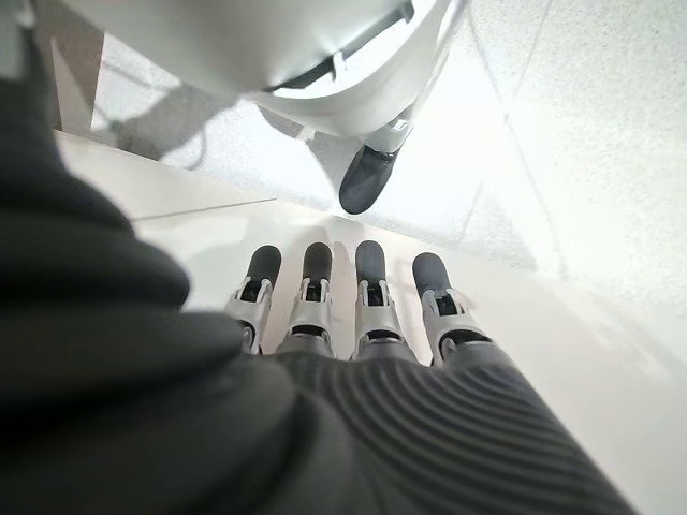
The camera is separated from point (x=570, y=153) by 49.5 centimeters.
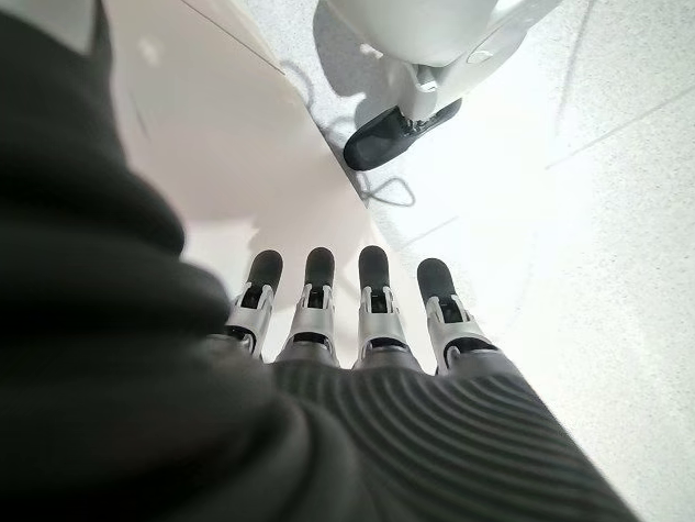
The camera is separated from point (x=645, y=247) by 49.0 centimeters.
